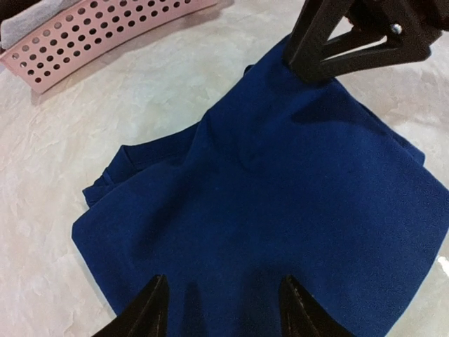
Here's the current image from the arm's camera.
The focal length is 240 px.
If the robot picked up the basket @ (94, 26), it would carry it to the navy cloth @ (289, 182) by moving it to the right in the frame.
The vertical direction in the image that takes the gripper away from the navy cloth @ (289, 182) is down.
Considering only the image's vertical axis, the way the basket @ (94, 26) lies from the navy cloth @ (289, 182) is up.
